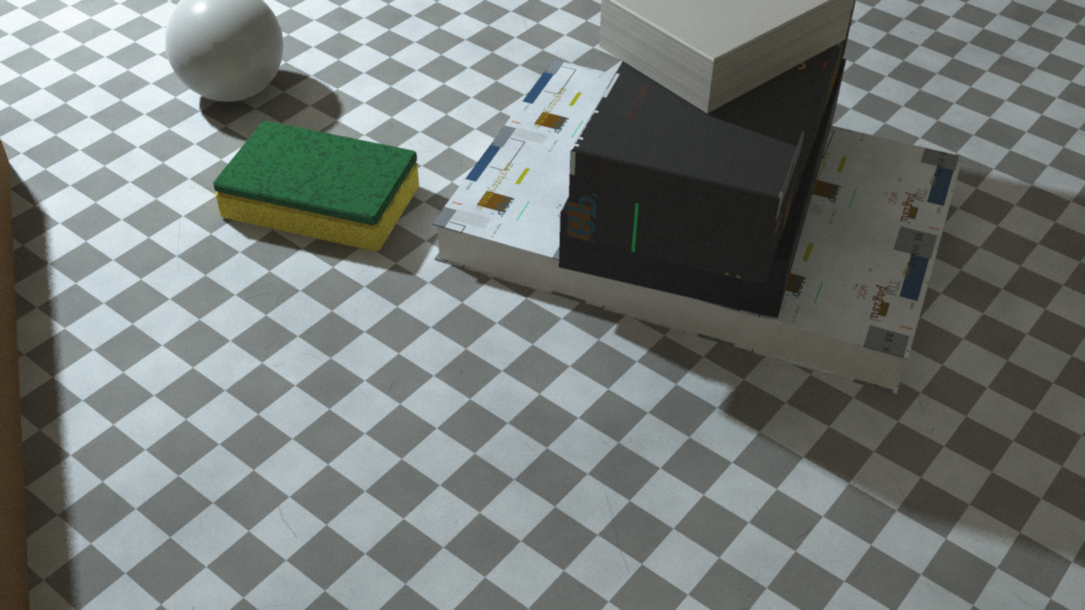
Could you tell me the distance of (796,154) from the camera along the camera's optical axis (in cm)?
51.6

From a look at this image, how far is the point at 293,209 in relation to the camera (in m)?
0.627

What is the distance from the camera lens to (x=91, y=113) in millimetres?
715

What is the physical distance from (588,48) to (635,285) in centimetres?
24.6

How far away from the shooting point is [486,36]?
780 mm

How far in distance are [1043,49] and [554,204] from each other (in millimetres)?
364

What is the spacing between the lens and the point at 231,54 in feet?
2.232

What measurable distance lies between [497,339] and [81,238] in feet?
0.752

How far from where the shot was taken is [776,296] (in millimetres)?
555

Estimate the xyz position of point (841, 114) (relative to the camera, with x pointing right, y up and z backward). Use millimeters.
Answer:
(176, 112, -722)

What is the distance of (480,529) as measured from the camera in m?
0.508

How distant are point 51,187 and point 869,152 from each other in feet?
1.452

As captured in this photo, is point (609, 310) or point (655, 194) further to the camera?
point (609, 310)

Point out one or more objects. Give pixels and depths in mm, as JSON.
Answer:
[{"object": "box", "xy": [698, 168], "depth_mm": 507}, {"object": "sponge", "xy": [318, 185], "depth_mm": 631}]

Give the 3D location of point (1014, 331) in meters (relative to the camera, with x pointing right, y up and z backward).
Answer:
(0.229, -0.013, -0.594)

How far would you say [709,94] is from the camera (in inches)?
20.74

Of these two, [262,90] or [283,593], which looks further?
[262,90]

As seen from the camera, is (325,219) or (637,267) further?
(325,219)
